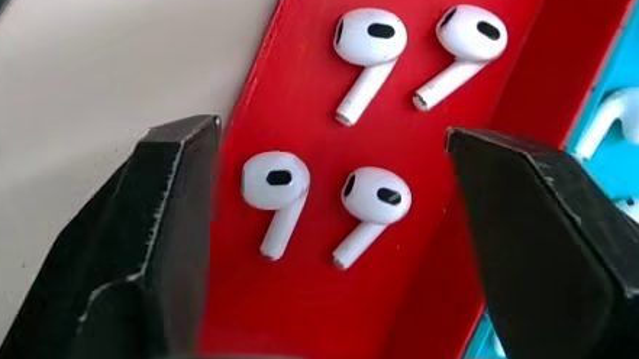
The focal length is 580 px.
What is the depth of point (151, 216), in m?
0.069
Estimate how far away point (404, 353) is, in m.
0.167
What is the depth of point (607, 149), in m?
0.180
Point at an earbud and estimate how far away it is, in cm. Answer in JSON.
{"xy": [368, 34], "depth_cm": 14.4}
